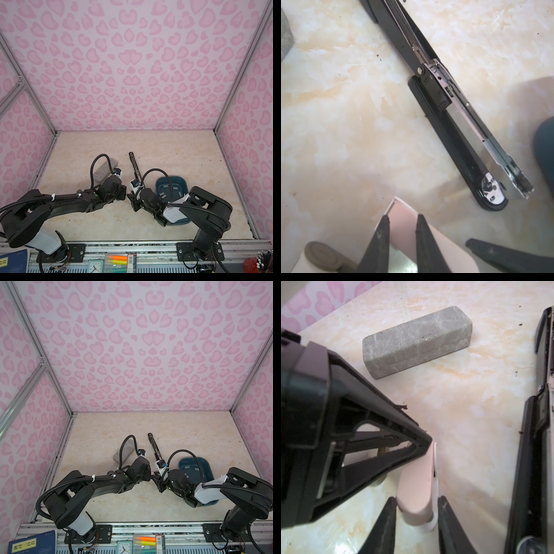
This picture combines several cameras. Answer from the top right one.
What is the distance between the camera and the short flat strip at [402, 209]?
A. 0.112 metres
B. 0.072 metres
A.
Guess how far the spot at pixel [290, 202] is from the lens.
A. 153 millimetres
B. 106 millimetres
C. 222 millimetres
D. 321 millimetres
B.
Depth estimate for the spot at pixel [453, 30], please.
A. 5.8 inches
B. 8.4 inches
B.
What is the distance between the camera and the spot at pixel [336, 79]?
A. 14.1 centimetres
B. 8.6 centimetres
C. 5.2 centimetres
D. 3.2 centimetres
A.
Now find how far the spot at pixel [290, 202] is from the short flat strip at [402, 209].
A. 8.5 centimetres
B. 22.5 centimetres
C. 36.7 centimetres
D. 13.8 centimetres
A.
